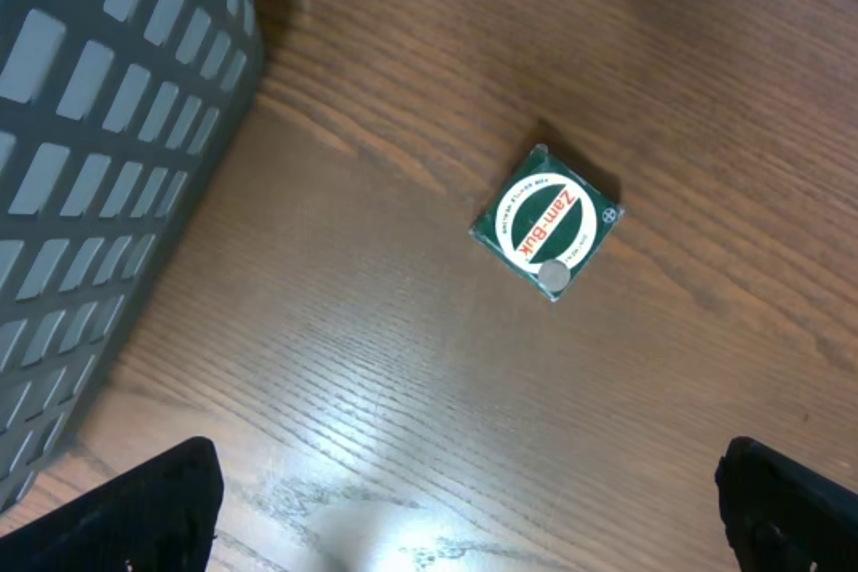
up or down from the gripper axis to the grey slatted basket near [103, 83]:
up
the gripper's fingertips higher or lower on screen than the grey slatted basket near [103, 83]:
lower
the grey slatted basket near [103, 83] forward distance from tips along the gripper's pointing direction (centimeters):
12
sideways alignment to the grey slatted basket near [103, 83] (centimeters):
left by 12
